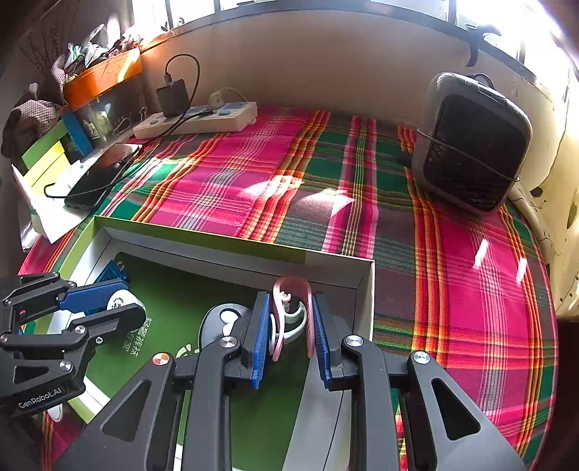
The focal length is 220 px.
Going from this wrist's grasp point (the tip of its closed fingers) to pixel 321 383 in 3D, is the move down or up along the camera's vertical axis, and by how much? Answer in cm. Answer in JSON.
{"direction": "down", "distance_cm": 4.3}

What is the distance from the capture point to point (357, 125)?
30.1 cm

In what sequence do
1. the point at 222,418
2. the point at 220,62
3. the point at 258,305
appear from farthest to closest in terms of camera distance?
1. the point at 220,62
2. the point at 258,305
3. the point at 222,418

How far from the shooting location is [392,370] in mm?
66

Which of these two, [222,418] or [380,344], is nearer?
[222,418]

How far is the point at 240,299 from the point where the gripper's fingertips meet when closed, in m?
0.034

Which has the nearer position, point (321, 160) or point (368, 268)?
point (368, 268)

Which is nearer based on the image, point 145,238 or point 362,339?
point 362,339

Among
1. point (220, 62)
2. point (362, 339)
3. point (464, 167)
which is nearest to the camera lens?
point (362, 339)

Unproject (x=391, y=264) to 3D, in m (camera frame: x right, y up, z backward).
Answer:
(0.078, -0.016, -0.154)

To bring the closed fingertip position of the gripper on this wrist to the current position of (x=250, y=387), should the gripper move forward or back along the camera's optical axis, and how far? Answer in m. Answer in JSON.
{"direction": "back", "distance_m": 0.063}

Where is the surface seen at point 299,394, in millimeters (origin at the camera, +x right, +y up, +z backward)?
(6, -85, -104)

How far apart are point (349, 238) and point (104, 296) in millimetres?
196

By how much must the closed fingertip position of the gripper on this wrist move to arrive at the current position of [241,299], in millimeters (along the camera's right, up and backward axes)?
(-31, -1, -11)

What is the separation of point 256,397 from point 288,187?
0.582 feet

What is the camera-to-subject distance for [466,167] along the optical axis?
15.0 centimetres

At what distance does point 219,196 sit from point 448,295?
219 millimetres

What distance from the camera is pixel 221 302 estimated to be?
0.459 feet

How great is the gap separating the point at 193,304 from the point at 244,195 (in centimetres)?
11.1

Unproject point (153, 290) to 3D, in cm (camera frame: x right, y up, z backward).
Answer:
(-10.3, -3.6, -14.6)

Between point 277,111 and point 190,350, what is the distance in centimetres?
37.3

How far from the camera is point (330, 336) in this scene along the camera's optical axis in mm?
82

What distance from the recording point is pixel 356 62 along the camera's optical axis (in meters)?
0.258

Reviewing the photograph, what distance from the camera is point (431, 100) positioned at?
0.143m

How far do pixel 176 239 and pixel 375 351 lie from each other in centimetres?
13.9

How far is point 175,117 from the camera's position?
31.9cm

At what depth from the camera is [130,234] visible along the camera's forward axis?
0.157 m
